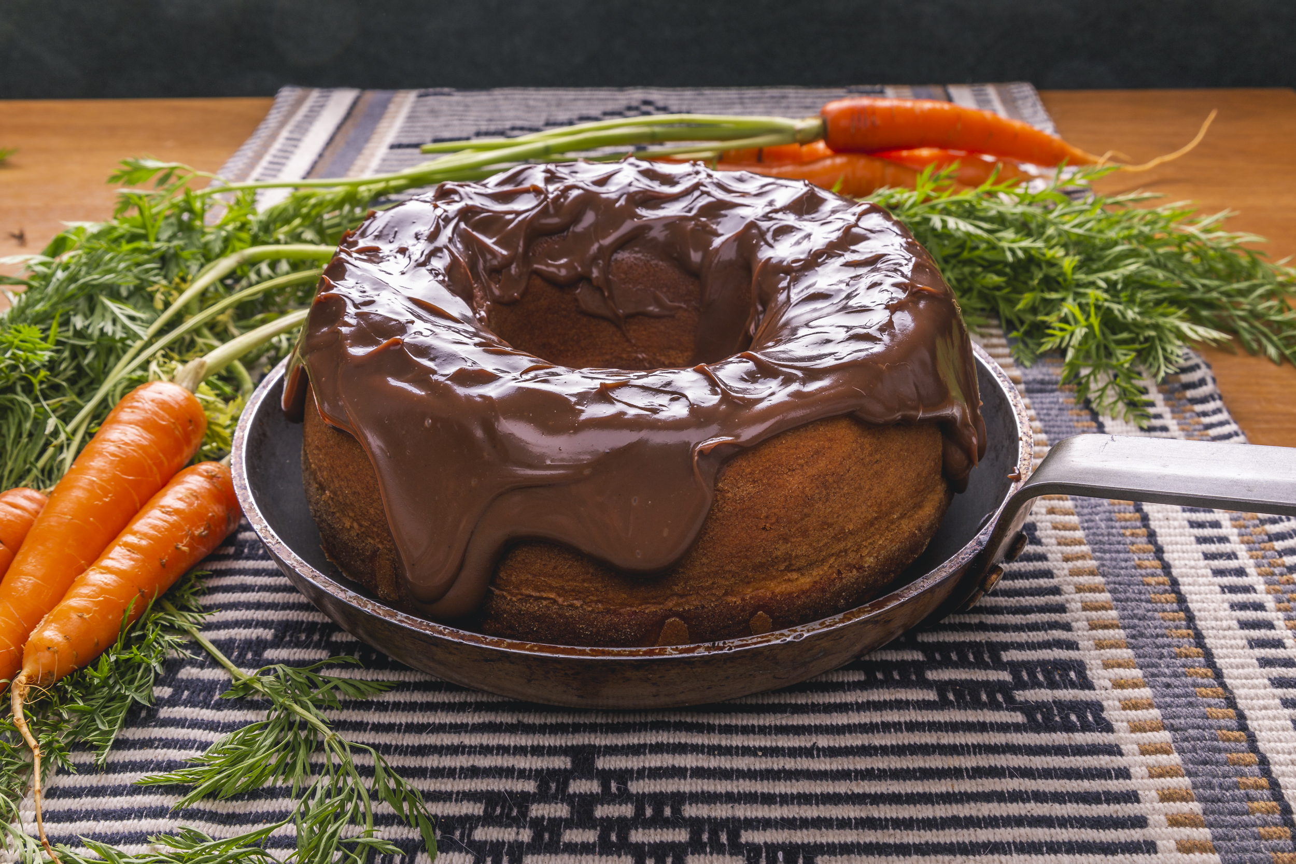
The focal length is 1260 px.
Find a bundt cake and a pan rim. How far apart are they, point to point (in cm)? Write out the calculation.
Bundt cake: pixel (631, 403), depth ≈ 38.6 cm
Pan rim: pixel (613, 654), depth ≈ 36.9 cm
Gap across the image ≈ 7.4 cm
Depth gap = 38.6 - 36.9 = 1.7 cm
Straight-line distance = √(gap across the image² + depth gap²) = √(7.4² + 1.7²) = 7.6 cm
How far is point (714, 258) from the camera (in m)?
0.481
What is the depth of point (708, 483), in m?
0.381
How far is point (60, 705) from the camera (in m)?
0.426
